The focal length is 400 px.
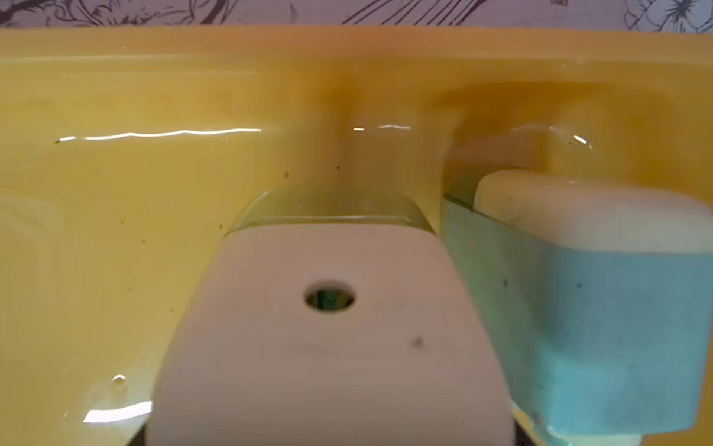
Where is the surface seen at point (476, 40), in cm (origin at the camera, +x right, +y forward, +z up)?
(3.2, 10.4, 4.6)

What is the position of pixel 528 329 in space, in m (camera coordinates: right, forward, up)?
(0.049, 0.125, -0.028)

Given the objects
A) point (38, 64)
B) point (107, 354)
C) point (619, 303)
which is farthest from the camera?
point (107, 354)

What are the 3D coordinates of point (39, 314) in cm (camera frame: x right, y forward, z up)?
(-13.6, 16.9, -3.6)

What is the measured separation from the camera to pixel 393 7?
16.7cm

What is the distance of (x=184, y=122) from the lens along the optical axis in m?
0.159

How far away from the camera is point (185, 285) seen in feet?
0.577

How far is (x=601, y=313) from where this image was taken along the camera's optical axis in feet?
0.379

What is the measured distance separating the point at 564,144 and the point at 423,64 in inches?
4.30

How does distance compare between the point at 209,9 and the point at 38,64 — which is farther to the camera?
the point at 209,9

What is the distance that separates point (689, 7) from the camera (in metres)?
0.190

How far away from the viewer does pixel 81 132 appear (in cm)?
15.3

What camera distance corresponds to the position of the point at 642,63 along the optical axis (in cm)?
11.4

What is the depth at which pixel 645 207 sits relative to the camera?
11.4 cm

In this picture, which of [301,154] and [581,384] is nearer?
[581,384]

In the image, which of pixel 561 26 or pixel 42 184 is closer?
pixel 42 184

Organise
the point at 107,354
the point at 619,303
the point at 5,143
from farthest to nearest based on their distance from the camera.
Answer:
the point at 107,354 → the point at 5,143 → the point at 619,303

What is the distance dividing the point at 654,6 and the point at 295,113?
0.177 metres

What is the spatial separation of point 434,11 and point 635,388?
5.67 inches

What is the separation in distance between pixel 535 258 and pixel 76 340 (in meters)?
0.185

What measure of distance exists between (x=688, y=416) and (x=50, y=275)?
230 millimetres

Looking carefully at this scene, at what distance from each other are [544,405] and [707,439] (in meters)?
0.105

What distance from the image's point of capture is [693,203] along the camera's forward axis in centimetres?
11.9
